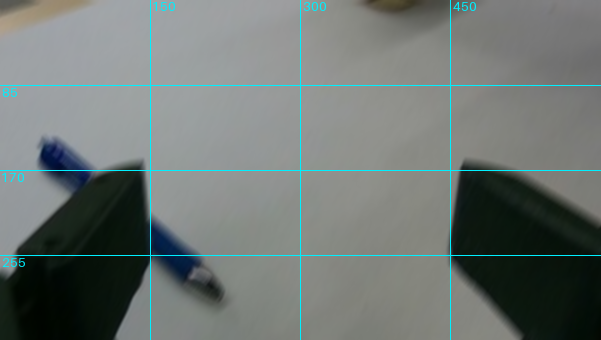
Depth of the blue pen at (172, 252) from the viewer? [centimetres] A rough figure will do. 18cm.
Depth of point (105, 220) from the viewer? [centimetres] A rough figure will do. 7cm.
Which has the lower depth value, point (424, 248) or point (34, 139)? Point (424, 248).
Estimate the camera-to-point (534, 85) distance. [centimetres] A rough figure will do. 28cm.
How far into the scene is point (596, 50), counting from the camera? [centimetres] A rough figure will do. 31cm.
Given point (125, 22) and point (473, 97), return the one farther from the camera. Point (125, 22).
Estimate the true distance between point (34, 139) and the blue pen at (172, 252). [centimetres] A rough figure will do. 14cm.
